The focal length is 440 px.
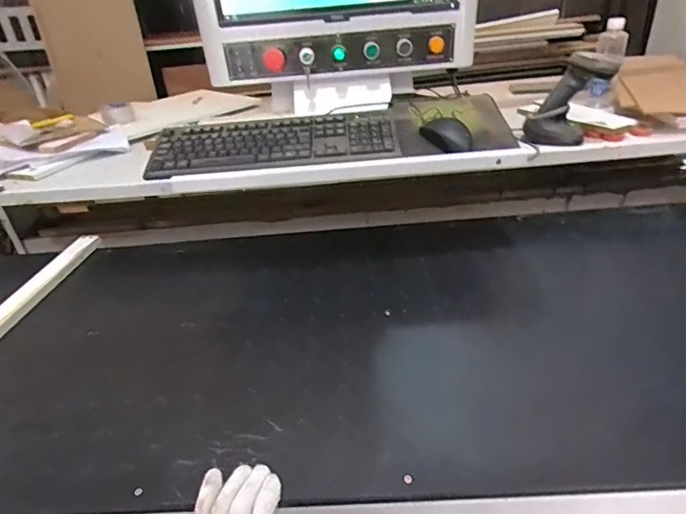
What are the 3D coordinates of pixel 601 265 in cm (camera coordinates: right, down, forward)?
(42.5, 1.4, 72.4)

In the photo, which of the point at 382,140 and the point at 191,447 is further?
the point at 382,140

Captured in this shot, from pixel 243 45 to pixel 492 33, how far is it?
141.7cm

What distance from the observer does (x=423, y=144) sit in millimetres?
803

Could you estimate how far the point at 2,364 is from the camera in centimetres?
67.4

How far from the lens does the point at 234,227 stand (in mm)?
1190

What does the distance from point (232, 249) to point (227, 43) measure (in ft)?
1.33

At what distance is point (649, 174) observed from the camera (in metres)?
1.21

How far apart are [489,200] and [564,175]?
20.5cm

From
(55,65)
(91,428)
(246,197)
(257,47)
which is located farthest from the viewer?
(55,65)

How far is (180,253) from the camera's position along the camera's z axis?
2.905 feet

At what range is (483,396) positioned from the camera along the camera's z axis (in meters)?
0.57

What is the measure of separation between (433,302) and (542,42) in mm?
1776

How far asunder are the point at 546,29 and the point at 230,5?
164.8 centimetres

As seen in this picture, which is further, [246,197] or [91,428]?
[246,197]

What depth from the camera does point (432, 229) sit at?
890 mm

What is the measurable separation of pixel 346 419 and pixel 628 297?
1.535 feet

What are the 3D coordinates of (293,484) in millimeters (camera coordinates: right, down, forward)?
(-54, 248, 479)

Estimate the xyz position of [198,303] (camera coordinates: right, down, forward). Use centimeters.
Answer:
(-25.8, 8.3, 78.6)

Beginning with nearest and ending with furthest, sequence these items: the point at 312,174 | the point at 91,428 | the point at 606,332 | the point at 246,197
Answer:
the point at 91,428
the point at 606,332
the point at 312,174
the point at 246,197

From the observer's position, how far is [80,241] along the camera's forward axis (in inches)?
36.24

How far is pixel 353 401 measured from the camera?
0.56m

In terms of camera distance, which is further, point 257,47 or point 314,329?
point 257,47
